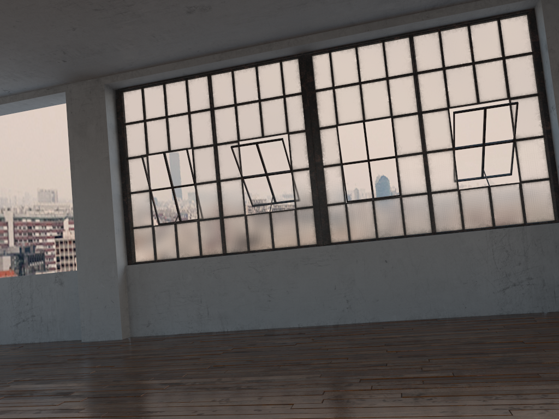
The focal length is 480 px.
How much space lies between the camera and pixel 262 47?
220 inches

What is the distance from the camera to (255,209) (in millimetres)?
12128

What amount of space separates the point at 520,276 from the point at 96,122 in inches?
205

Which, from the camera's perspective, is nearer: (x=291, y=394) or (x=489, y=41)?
(x=291, y=394)

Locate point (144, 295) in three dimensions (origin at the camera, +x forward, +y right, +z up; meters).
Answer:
(5.98, -1.66, -0.90)

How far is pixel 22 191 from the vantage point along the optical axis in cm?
971

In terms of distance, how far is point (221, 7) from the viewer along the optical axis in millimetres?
4687

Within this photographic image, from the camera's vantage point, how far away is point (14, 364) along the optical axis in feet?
15.7

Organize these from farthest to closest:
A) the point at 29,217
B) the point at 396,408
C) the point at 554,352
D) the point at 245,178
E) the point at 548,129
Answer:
the point at 29,217, the point at 245,178, the point at 548,129, the point at 554,352, the point at 396,408

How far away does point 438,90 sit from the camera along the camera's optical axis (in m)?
5.34

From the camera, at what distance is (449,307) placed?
202 inches

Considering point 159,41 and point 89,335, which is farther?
point 89,335

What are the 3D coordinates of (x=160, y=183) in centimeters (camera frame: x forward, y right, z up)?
(606, -149, 50)

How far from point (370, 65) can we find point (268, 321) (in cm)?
315

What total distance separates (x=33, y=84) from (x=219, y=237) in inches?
121

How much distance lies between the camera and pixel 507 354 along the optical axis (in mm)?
3301

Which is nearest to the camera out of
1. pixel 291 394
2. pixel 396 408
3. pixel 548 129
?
pixel 396 408

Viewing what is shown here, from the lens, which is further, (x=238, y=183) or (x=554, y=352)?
(x=238, y=183)

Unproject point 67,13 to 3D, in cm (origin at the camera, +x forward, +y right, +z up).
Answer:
(453, -199, 196)

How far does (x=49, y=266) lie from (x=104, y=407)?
7881mm

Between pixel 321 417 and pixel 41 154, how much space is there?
31.3 feet

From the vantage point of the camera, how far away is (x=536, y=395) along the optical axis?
2.42 metres

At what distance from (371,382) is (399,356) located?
2.31 feet
